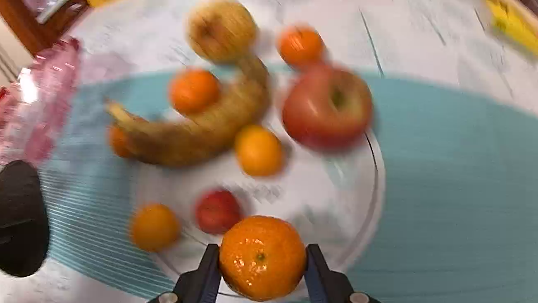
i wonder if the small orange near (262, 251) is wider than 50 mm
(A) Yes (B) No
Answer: B
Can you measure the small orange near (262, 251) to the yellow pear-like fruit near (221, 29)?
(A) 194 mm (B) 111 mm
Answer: A
